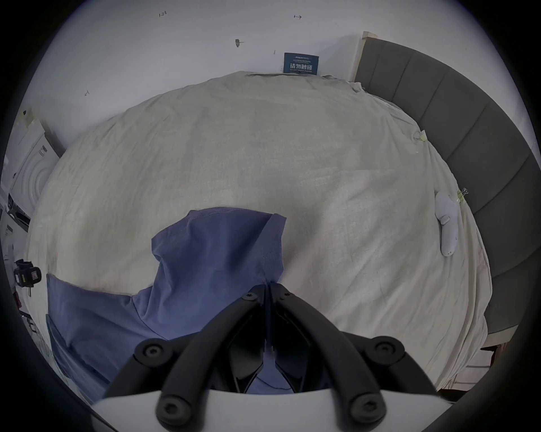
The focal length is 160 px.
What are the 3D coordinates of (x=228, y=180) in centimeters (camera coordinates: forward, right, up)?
(21.6, -5.9, 5.1)

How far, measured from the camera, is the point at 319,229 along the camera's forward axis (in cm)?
18.5

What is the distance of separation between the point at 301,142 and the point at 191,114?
0.298m

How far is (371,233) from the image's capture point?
18.2cm

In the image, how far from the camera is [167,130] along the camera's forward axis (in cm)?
29.0

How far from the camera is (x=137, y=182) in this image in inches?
8.57

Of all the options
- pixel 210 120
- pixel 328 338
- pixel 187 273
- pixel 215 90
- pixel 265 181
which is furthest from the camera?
pixel 215 90

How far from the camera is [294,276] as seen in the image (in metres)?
0.163

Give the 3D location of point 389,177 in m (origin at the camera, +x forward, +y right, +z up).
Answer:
(0.221, 0.203, 0.067)

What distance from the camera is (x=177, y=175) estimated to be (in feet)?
0.727

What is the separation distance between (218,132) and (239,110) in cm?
10.1

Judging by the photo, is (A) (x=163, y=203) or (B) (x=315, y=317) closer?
(B) (x=315, y=317)

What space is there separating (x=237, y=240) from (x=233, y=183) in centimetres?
9.4

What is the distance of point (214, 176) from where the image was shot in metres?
0.220

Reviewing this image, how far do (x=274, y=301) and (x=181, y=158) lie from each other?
0.879 ft

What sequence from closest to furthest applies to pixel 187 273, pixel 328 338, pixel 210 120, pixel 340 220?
pixel 328 338 < pixel 187 273 < pixel 340 220 < pixel 210 120

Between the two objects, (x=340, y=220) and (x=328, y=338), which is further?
(x=340, y=220)

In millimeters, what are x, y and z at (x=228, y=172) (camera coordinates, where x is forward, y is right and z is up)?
(222, -61, 64)

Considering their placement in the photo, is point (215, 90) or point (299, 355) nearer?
point (299, 355)

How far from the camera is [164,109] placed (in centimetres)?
36.6

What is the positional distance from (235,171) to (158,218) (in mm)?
130

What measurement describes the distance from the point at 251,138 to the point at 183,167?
12.6 cm

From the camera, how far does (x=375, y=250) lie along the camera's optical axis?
0.172m
